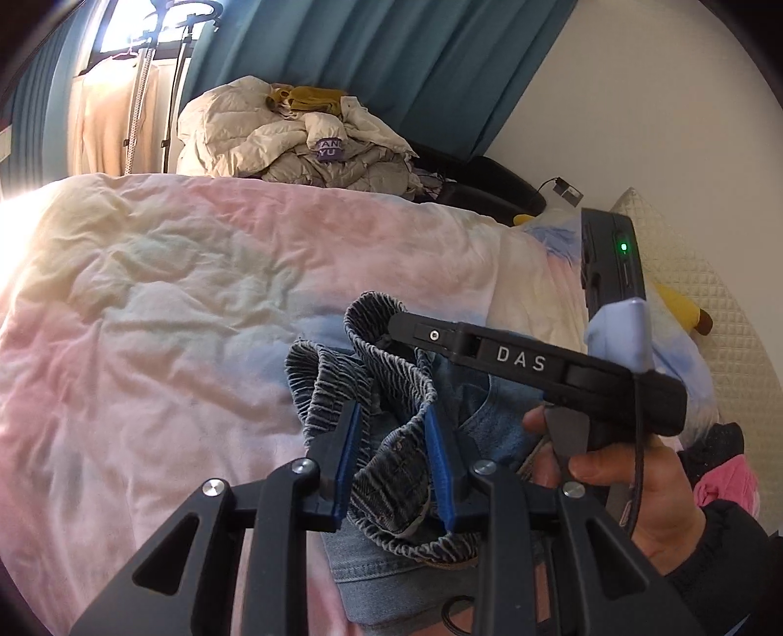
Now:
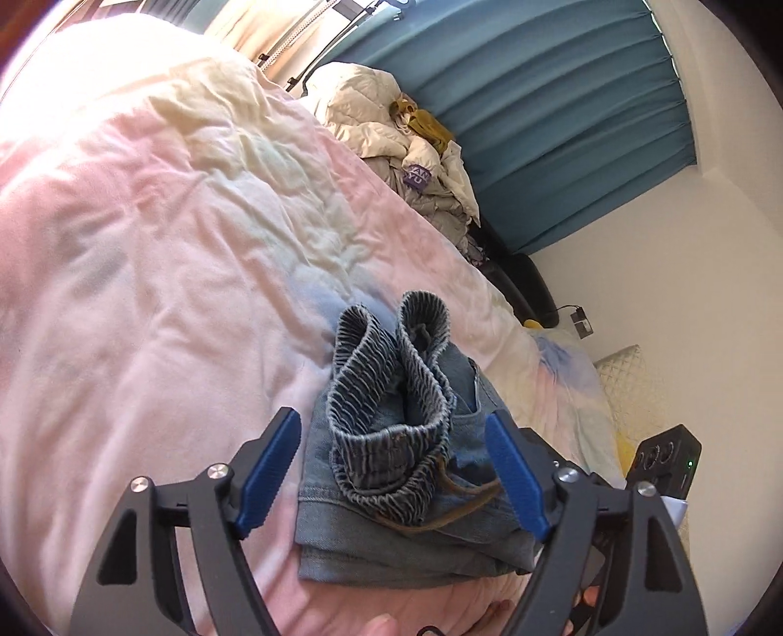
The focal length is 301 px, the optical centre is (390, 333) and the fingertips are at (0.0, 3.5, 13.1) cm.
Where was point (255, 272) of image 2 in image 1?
[186, 383]
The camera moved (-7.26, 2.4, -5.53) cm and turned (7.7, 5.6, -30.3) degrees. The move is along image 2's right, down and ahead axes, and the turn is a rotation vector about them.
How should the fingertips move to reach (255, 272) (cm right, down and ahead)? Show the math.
In image 1: (186, 383)
Lens distortion: too large to triangulate
Depth by eye ≈ 23.7 cm
Right of the camera ≈ -11.7 cm
Down from the camera ≈ -5.3 cm
From the fingertips = (right, down, depth) - fingertips = (-11.7, -5.3, 23.7) - (0.0, 3.5, 13.1) = (-11.7, -8.8, 10.6) cm
Between the fingers? no
